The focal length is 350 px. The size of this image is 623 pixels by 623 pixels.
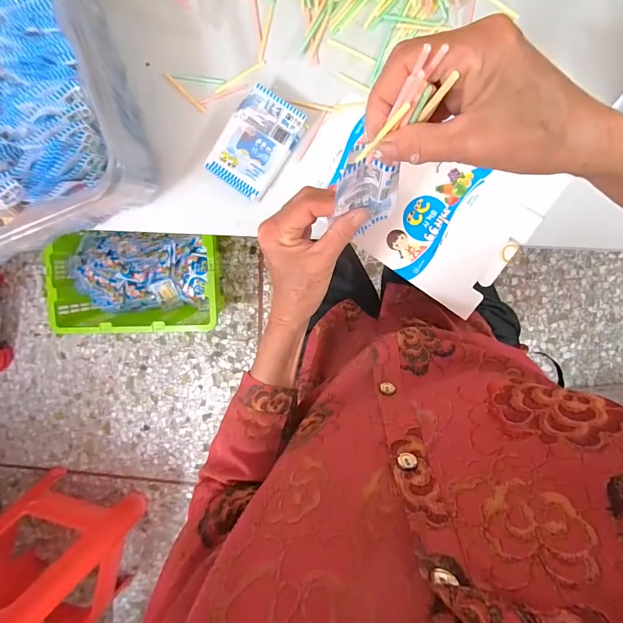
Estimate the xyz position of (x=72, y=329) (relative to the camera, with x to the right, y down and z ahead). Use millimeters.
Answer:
(-658, 42, 1033)

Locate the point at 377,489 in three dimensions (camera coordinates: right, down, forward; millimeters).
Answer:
(47, 121, 249)

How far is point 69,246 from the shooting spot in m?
1.026

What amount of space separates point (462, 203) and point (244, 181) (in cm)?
24.6

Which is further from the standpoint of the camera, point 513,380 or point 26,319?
point 26,319

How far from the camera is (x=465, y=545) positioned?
19.8 centimetres

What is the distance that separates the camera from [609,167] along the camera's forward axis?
17.1 centimetres

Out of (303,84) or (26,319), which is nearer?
(303,84)

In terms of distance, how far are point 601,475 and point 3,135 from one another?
56.2 cm

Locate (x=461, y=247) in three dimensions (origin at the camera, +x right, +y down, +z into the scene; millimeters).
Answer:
(170, -73, 381)

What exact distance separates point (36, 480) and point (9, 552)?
19.0cm

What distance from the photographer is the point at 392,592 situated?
0.631 feet

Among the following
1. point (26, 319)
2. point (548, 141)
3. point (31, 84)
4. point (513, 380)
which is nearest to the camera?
point (548, 141)

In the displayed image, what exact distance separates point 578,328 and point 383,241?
92.9 centimetres

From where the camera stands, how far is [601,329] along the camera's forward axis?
3.218 feet

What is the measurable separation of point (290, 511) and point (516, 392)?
0.179 m

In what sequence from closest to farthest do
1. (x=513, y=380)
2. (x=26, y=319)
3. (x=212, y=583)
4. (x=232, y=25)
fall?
(x=212, y=583), (x=513, y=380), (x=232, y=25), (x=26, y=319)

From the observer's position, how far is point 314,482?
25.9cm

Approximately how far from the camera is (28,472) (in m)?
1.256

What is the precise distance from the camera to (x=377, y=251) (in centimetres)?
39.8

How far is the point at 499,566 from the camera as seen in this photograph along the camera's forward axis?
7.18 inches

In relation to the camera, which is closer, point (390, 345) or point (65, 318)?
point (390, 345)

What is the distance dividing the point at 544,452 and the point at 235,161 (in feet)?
1.279
